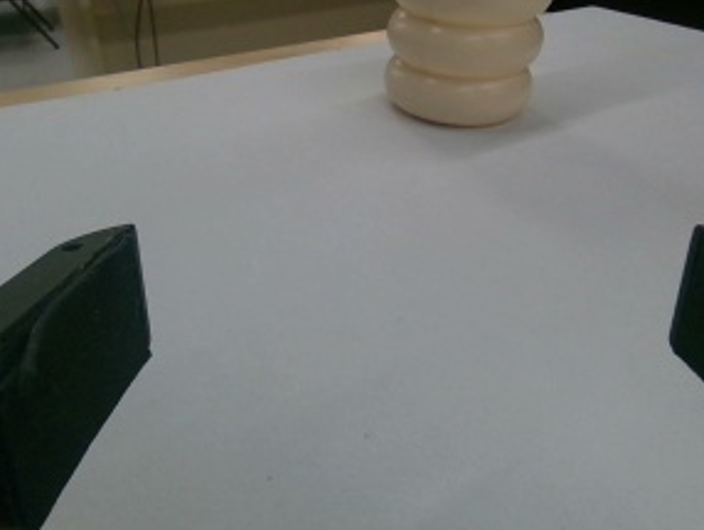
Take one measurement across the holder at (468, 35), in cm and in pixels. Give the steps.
True span ≈ 10.0 cm
Opposite edges: (387, 29), (541, 42)
Span in the image = √((541 - 387)² + (42 - 29)²) = 155 px
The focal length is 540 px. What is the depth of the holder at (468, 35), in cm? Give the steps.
Depth = focal length · true span / span in the image = 540 · 10.0 / 155 = 34.8 cm
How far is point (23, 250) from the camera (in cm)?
23.4
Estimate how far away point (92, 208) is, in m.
0.265
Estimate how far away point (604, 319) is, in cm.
20.9
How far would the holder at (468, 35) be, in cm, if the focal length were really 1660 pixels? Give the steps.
Depth = focal length · true span / span in the image = 1660 · 10.0 / 155 = 107.1 cm
